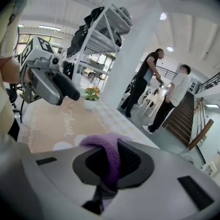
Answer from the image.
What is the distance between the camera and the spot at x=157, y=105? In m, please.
The spot at x=157, y=105 sits about 2.016m away.

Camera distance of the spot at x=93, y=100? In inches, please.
About 15.2in from the camera.

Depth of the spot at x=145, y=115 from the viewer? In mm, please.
About 2104mm.

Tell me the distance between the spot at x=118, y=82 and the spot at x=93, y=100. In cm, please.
I'd say 57.0cm.

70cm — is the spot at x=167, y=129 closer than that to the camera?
No.

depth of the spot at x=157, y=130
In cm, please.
148.1cm, roughly.

